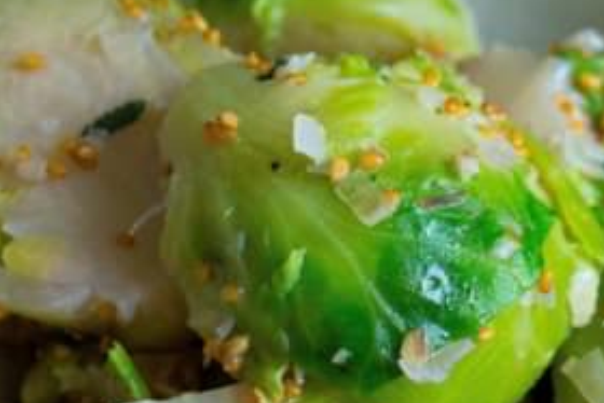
The estimated width of the brussels sprout located at (369, 248) is 1.5 inches.
Along the camera's viewing axis, the brussels sprout located at (369, 248) is 9.8 inches out.
